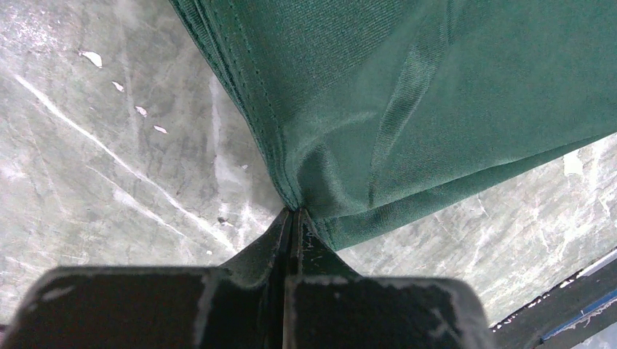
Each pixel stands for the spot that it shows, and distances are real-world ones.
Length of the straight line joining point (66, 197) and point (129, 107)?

4.9 centimetres

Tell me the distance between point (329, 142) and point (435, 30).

5.9 centimetres

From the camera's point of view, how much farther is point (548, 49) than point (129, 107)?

2.1 centimetres

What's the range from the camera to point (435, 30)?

11.8 centimetres

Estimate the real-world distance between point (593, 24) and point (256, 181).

15.6 centimetres

